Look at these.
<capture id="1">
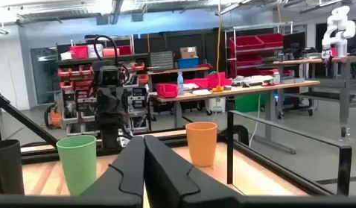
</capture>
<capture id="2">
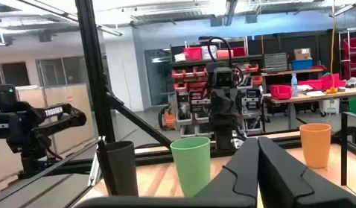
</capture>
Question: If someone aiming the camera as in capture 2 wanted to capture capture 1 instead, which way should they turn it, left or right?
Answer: right

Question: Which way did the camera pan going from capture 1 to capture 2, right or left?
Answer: left

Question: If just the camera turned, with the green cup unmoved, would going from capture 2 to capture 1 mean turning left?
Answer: no

